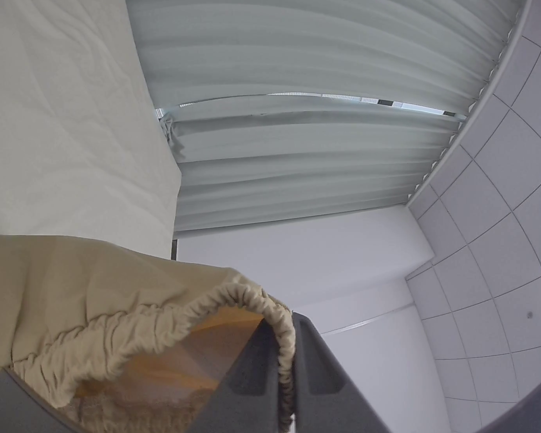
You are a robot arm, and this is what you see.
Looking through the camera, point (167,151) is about 1.20 meters away.
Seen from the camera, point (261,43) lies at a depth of 0.83 meters.
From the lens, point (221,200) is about 1.75 meters away.
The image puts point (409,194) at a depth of 2.24 meters.
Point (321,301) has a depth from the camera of 2.33 meters.
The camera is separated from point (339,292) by 2.20 meters.
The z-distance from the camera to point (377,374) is 1.96 meters.
